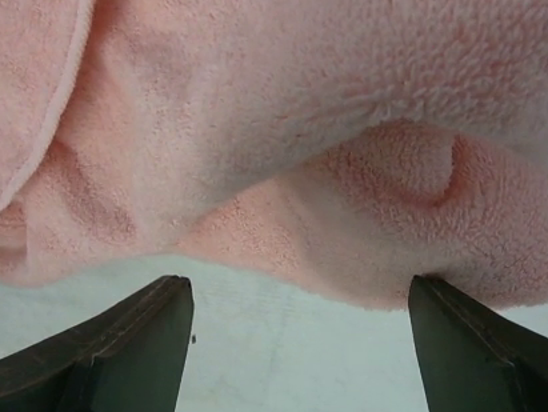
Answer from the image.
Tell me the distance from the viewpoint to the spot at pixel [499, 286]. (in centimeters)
13 centimetres.
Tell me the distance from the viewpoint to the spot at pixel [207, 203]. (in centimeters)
14 centimetres.
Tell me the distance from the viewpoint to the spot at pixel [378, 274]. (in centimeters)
14 centimetres.
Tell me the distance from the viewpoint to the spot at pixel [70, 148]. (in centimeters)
22 centimetres.
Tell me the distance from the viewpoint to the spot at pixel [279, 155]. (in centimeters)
12 centimetres.
